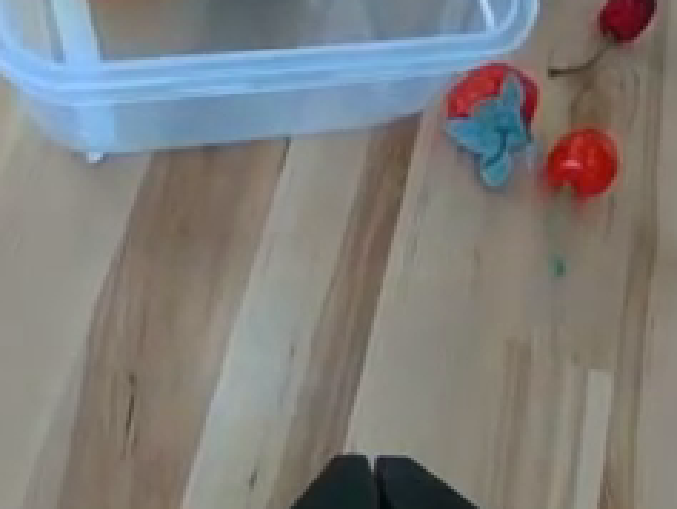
> Which is nearer to the camera, would you say: pixel [149, 478] or pixel [181, 175]? Use a full sentence.
Measured from the camera, the closer of pixel [149, 478] and pixel [181, 175] is pixel [149, 478].
> Let me know the depth of pixel [132, 121]. Use a full sentence.
In camera coordinates, pixel [132, 121] has a depth of 295 mm.
> How far is pixel [181, 175] away from pixel [504, 238]? Use a full sentence.
Measured point to point, pixel [181, 175] and pixel [504, 238] are 116 mm apart.
> how far is pixel [387, 101] from pixel [149, 478] in real life
Use a full sentence.
The distance separating pixel [149, 478] and pixel [387, 101] is roughly 151 mm.
> How far is pixel [132, 121] from pixel [261, 167]? Use a full sentence.
As the crow flies, pixel [132, 121] to pixel [261, 167] is 48 mm.
> What's the z-distance of pixel [387, 101] from the camera? Use a full sentence.
Pixel [387, 101] has a depth from the camera of 326 mm.
> Distance of pixel [504, 238] from the lens? Use a full sentence.
From the look of it, pixel [504, 238] is 335 mm from the camera.
> Find the depth of pixel [118, 258]. Use a full sentence.
Pixel [118, 258] sits 293 mm from the camera.
